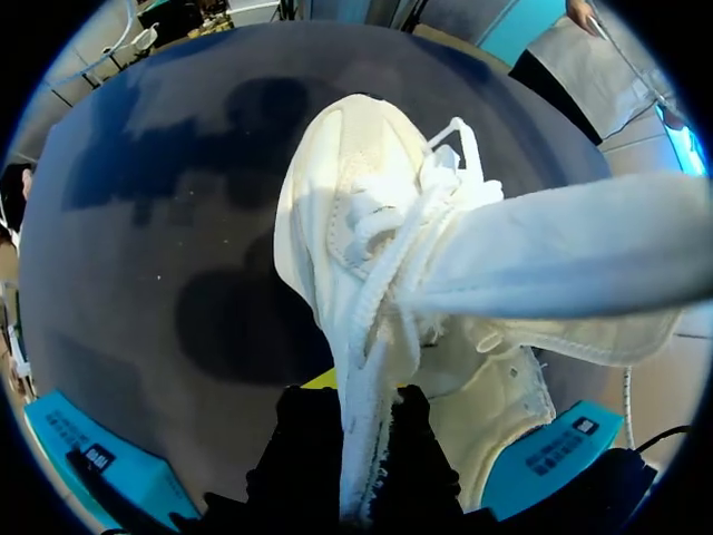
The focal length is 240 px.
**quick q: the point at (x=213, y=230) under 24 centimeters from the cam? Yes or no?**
yes

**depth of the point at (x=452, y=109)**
0.220 meters

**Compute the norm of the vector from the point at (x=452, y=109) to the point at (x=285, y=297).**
0.285 meters

